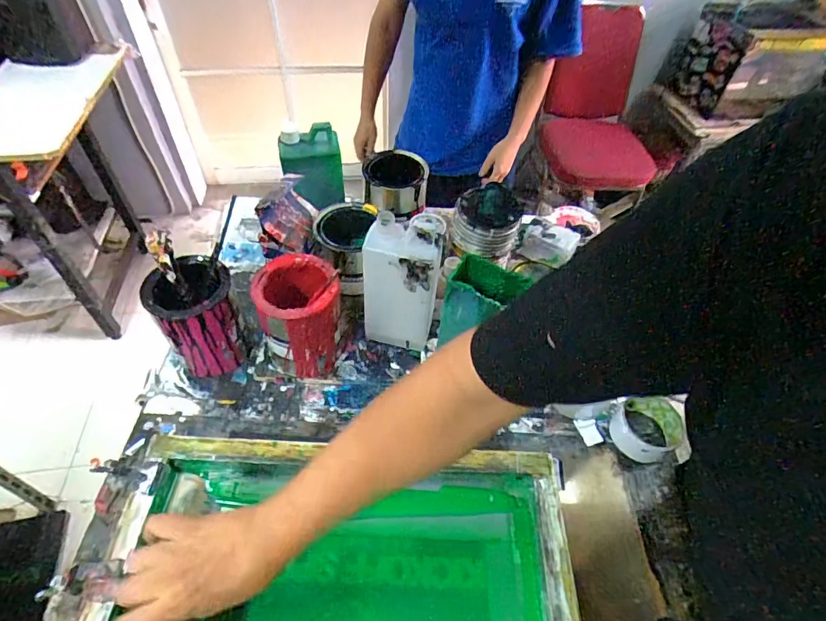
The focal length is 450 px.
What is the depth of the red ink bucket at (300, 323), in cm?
63.7
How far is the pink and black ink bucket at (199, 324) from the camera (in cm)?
61.7
